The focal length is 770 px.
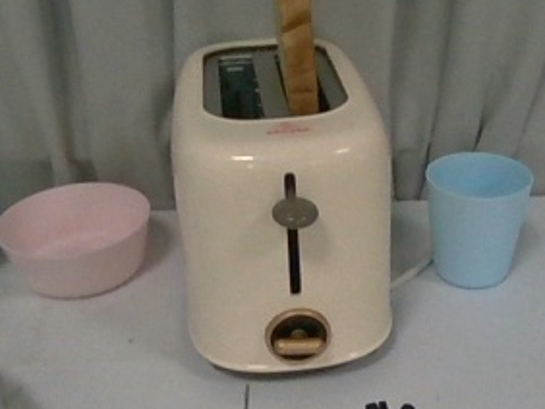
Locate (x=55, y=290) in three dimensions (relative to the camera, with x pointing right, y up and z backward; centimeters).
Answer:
(-16.3, -6.5, -58.0)

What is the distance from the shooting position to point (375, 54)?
1.946ft

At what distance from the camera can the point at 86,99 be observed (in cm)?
61.8

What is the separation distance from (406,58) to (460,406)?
11.23 inches

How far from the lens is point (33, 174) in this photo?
2.153ft

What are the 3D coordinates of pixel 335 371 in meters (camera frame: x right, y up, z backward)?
(0.041, -0.109, -0.498)

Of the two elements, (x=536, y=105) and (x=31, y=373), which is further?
(x=536, y=105)

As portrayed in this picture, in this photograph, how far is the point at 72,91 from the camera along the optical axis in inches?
24.49

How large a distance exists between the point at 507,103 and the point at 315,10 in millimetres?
179

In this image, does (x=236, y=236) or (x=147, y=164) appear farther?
(x=147, y=164)

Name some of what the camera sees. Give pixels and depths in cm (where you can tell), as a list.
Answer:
- pink bowl [74,240]
- cream toaster [281,228]: 42.9 cm
- light blue cup [480,215]: 53.5 cm

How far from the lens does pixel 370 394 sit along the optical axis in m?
0.476

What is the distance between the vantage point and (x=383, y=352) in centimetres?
51.3

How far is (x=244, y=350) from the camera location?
47.1 centimetres

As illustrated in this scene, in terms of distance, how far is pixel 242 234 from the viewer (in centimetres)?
43.4

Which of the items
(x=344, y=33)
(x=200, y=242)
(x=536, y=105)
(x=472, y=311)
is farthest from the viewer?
(x=536, y=105)

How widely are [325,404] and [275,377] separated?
0.135 feet

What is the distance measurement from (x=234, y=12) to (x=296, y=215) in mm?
245
